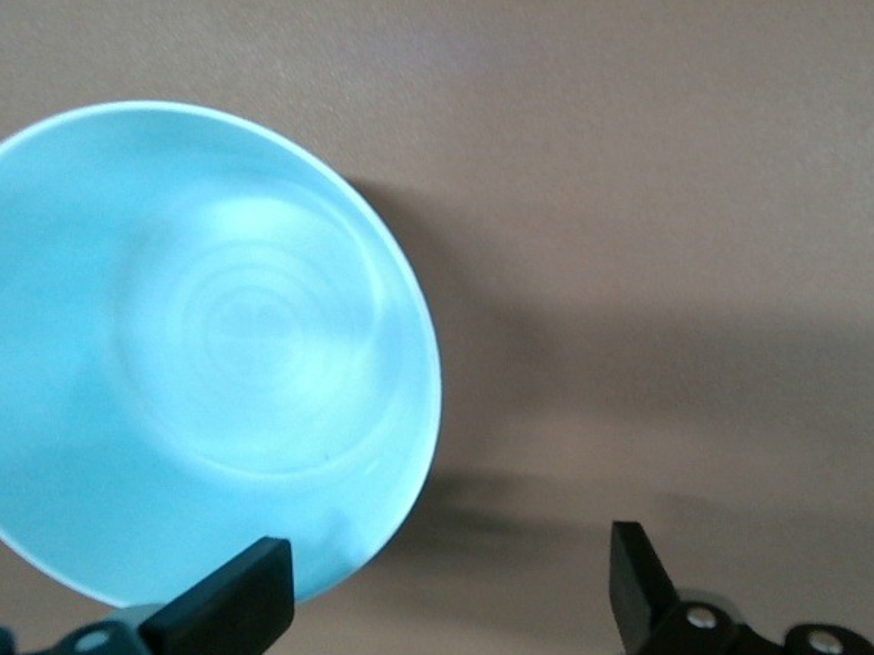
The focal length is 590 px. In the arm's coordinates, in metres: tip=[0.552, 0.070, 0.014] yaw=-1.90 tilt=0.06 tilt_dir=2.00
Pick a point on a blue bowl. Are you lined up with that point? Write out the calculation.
Blue bowl: pixel (219, 355)
Going straight down, the gripper lands at: (461, 505)
Error right in the image ≈ -0.070 m
Error up in the image ≈ 0.049 m
Image right, in the arm's axes = (cos(yaw), sin(yaw)) = (cos(-1.90), sin(-1.90)) = (-0.323, -0.946)
Image up, in the arm's axes = (-sin(yaw), cos(yaw)) = (0.946, -0.323)
Move = error right × image right + error up × image up = -0.070 × (-0.323, -0.946) + 0.049 × (0.946, -0.323) = (0.069, 0.050) m
Goal = tip + move = (0.552, 0.070) + (0.069, 0.050) = (0.621, 0.120) m
Length of the move = √(0.069² + 0.050²) = 0.085 m
Lined up (within 0.02 m)? 0.085 ≥ 0.02, so no
